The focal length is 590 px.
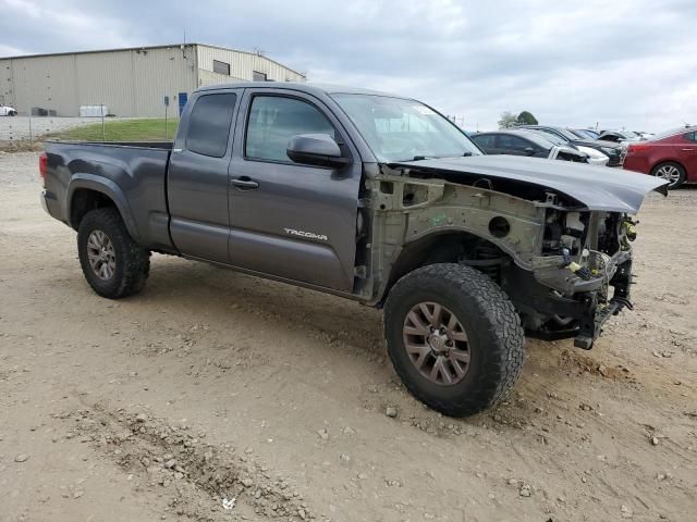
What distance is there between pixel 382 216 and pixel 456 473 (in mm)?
1546

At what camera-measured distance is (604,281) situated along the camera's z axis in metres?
3.28

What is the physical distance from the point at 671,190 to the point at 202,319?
1224cm

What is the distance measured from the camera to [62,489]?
2.71 metres

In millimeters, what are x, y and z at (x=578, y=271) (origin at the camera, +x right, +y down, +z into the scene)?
(1200, 54, 3059)

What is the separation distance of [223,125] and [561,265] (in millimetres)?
2722

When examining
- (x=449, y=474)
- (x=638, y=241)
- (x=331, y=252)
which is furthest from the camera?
(x=638, y=241)

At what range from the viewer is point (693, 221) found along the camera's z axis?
973 cm

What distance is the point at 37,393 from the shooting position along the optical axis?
3621 millimetres

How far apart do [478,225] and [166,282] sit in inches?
152

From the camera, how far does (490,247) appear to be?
3.49 meters

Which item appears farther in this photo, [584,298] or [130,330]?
[130,330]

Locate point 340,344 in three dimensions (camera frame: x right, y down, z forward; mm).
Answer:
(-62, 632, 4449)

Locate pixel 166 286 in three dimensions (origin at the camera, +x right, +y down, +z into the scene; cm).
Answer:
(-183, 26, 590)

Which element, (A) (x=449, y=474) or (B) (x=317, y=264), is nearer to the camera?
(A) (x=449, y=474)

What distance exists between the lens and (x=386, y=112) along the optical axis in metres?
4.21

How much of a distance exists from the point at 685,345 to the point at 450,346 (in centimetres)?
229

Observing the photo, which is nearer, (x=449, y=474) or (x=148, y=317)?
(x=449, y=474)

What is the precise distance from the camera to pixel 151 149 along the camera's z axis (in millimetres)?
4871

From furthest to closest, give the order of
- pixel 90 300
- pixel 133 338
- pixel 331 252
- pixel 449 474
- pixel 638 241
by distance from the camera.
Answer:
pixel 638 241 > pixel 90 300 > pixel 133 338 > pixel 331 252 > pixel 449 474

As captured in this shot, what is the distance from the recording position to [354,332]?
4684mm

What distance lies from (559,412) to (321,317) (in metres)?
2.17

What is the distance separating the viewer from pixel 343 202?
3658 millimetres
